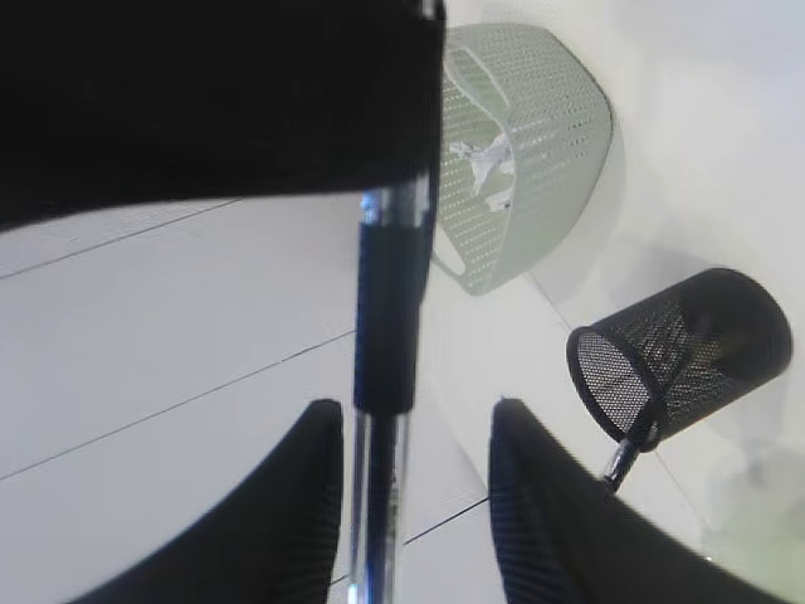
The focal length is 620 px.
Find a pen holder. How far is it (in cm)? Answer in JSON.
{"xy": [684, 347], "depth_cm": 35.2}
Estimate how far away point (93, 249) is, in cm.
127.1
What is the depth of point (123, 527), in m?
1.002
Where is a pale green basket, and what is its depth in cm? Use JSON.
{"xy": [528, 127], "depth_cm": 39.6}
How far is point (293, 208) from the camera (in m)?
1.354
